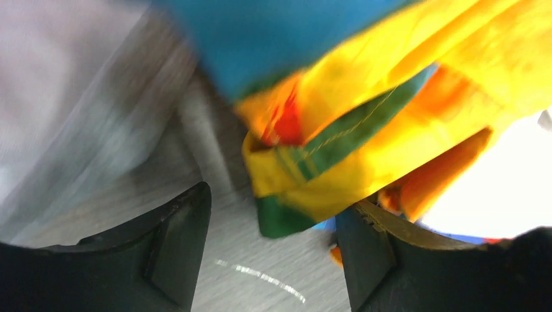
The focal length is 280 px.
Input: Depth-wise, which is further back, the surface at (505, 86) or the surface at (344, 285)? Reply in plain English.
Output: The surface at (344, 285), it's more distant.
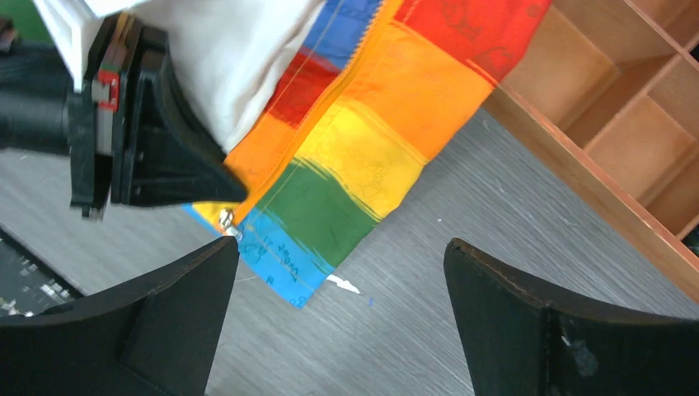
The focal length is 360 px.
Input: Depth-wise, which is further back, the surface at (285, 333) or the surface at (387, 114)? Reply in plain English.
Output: The surface at (285, 333), it's more distant.
